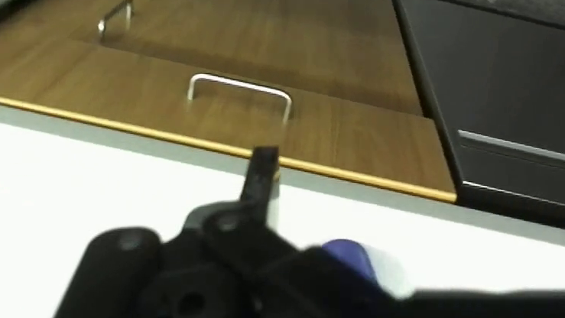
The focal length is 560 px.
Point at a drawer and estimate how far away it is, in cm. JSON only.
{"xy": [89, 82], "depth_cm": 57.0}
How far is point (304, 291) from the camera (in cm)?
8.8
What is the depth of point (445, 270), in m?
0.525
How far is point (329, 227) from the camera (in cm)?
50.6
